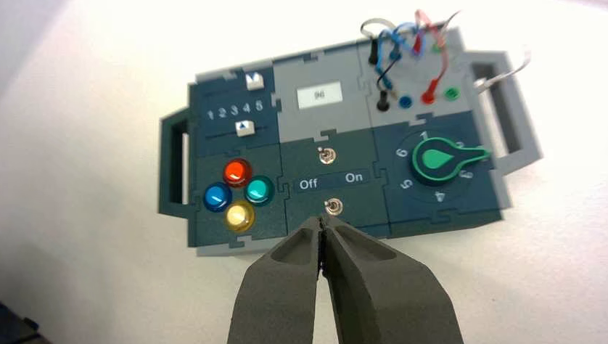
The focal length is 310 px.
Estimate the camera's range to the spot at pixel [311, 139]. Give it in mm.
I'd say 327 millimetres.

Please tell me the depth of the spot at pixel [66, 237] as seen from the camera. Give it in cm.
I'd say 45.6 centimetres.

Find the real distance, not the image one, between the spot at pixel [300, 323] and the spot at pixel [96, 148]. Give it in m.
Straight line: 0.537 metres.

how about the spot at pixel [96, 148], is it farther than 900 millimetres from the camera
no

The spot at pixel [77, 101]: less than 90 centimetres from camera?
yes

